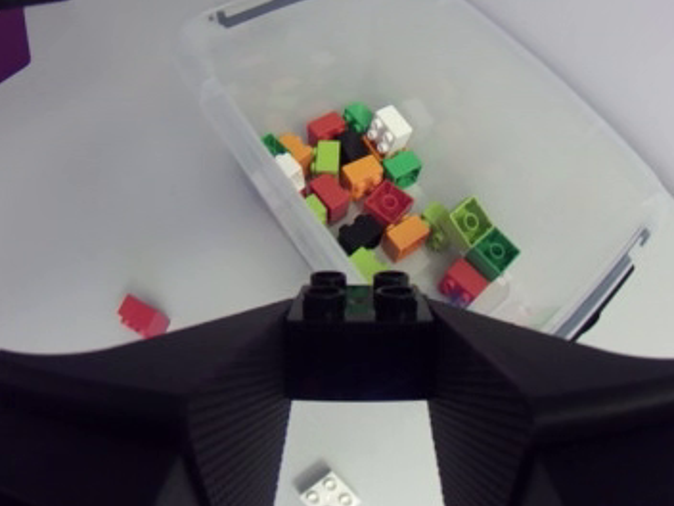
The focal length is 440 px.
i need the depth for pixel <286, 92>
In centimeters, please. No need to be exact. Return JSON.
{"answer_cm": 34}
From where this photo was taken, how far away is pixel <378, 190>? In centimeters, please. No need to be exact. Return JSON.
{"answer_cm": 37}
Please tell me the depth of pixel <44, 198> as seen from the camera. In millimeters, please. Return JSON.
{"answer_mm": 378}
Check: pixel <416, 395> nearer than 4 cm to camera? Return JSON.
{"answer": false}
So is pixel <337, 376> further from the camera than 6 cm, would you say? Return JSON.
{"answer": true}
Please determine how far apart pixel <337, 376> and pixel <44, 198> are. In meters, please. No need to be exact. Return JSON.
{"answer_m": 0.43}
